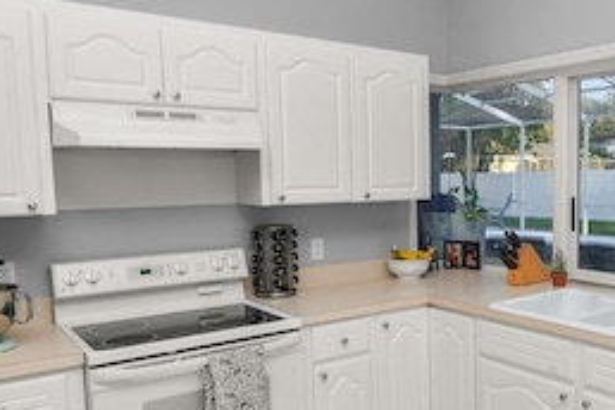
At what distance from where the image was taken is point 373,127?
3.22 m

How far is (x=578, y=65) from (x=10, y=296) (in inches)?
101

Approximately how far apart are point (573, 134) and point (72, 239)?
93.6 inches

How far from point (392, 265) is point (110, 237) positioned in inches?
54.5

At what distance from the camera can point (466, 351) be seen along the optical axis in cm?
276

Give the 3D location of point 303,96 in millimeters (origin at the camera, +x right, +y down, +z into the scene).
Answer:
(21, -497, 3045)

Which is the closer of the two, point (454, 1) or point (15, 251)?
point (15, 251)

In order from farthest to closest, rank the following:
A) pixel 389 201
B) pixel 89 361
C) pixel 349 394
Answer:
pixel 389 201, pixel 349 394, pixel 89 361

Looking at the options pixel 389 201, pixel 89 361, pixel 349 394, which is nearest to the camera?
pixel 89 361

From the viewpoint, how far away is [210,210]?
10.5 ft

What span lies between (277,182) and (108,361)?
1.05 metres

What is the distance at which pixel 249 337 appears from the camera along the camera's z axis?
2575 mm

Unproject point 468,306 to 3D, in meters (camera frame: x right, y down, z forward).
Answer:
(0.73, 0.46, 2.73)

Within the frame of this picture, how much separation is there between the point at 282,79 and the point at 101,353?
1.37 metres

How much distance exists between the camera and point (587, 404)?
2.13 meters

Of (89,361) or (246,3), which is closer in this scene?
(89,361)

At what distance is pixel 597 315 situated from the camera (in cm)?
251

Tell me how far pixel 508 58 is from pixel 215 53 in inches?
60.7

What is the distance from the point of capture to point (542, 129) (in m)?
3.33

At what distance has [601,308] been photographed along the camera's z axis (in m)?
2.56

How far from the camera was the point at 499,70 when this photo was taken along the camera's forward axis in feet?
11.1

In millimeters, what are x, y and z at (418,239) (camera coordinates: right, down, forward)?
(701, 214, 3825)

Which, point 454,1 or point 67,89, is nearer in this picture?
point 67,89
